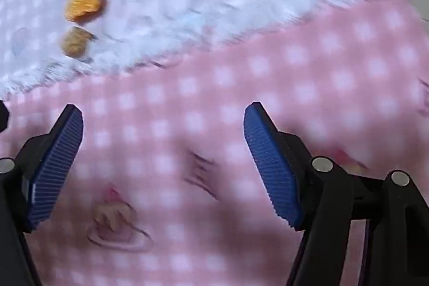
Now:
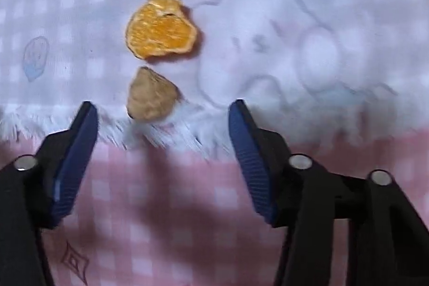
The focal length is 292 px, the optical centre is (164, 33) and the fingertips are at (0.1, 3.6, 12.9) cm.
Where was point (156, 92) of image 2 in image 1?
[76, 35]
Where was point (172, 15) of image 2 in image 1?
out of view
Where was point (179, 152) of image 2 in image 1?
[95, 74]
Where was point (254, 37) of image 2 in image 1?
out of view
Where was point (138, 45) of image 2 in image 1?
[70, 14]
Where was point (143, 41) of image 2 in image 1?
[73, 11]
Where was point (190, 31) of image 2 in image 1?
out of view
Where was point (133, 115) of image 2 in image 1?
[66, 53]
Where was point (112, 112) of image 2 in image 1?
[59, 59]
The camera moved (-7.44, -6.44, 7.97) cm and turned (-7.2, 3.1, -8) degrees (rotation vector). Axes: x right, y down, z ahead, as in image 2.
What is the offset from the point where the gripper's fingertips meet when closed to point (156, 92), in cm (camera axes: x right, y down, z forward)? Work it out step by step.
Match in image 1: (76, 35)
Lens distortion: small
With the camera's turn undone = (76, 35) rotated by (7.2, -3.1, 8) degrees = (61, -16)
Disparity in y = -16 - 92 = -108 px
Pixels from centre = -16 - 33 = -49 px
Depth = (focal length * move down - pixels from centre * move ahead) / disparity = (292 * (-6.44) - (-49) * 7.97) / (-108) = (-1880.48 - (-390.53)) / (-108) = -1489.95 / (-108) = 13.8 cm
Right of the camera = (x - centre x) * depth / focal length = (156 - 164) * 13.8 / 292 = -0.4 cm
Down from the camera = (y - centre y) * depth / focal length = (92 - 33) * 13.8 / 292 = 2.8 cm
From the fingertips = (right, down, depth) - fingertips = (-0.4, 2.8, 13.8) - (0.1, 3.6, 12.9) = (-0.5, -0.8, 0.9) cm
If I closed now, would that point be between the fingertips? maybe
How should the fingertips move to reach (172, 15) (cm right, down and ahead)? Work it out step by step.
Match in image 1: out of view, so can't triangulate
Depth by eye ≈ 15.1 cm
Right of the camera = (x - centre x) * depth / focal length = (172 - 164) * 15.1 / 292 = 0.4 cm
Down from the camera = (y - centre y) * depth / focal length = (15 - 33) * 15.1 / 292 = -0.9 cm
From the fingertips = (right, down, depth) - fingertips = (0.4, -0.9, 15.1) - (0.1, 3.6, 12.9) = (0.3, -4.5, 2.2) cm
If I closed now, would that point be between the fingertips? no
